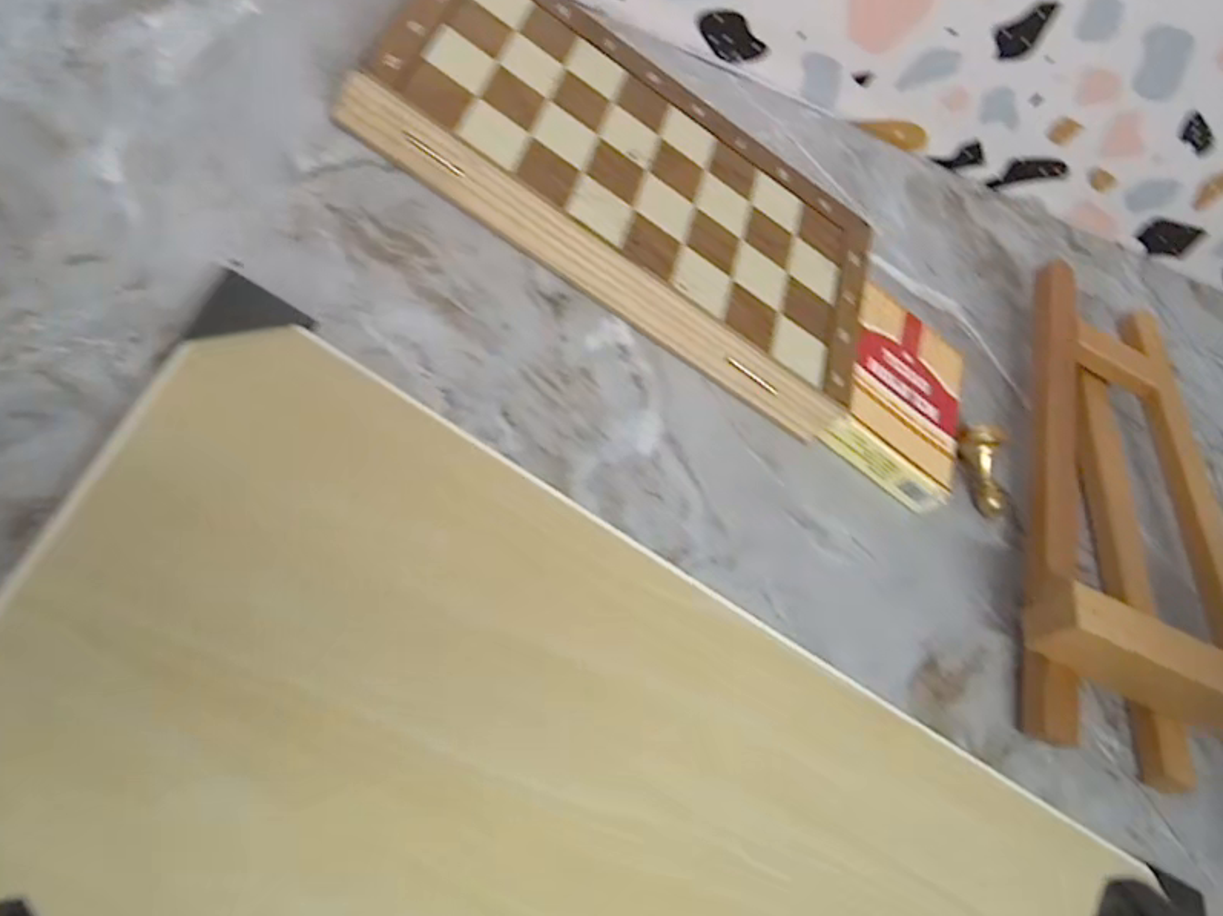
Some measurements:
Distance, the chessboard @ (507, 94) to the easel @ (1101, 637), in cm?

31.6 centimetres

